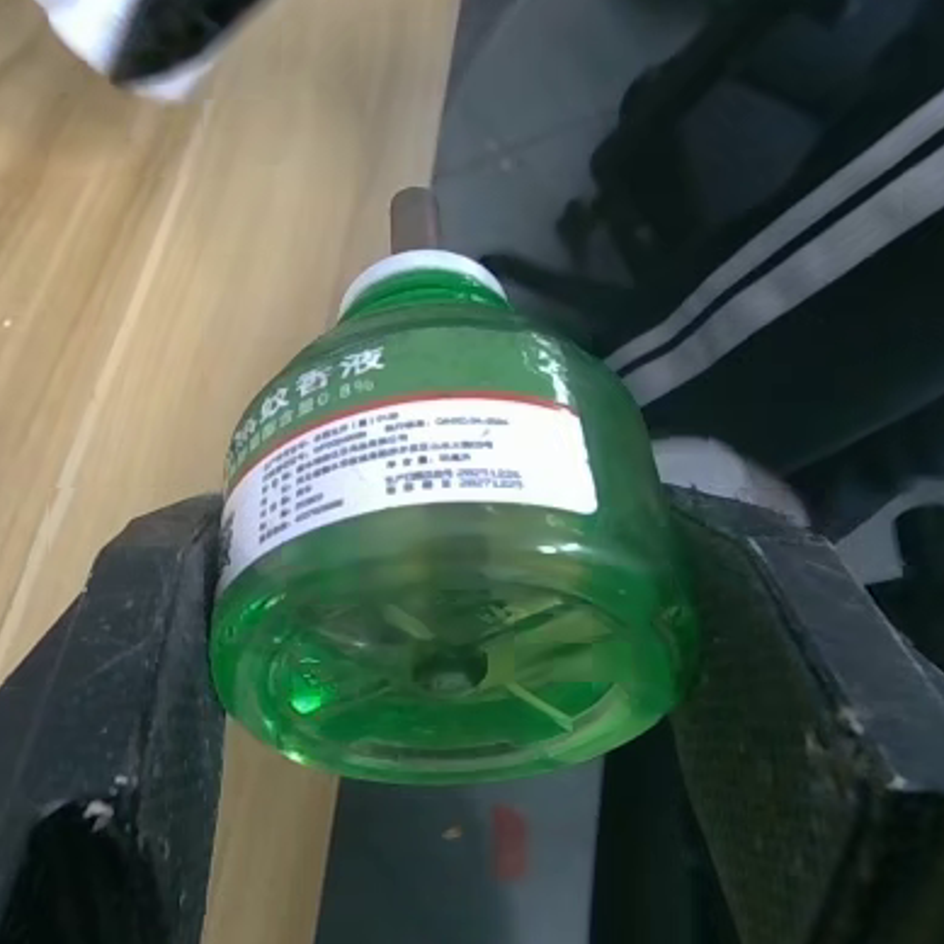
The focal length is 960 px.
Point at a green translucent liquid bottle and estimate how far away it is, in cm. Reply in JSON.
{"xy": [452, 600], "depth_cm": 7.5}
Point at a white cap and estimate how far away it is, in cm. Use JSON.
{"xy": [416, 260], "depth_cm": 11.0}
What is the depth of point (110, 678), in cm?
6.5
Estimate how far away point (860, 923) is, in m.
0.061
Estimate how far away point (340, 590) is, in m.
0.075
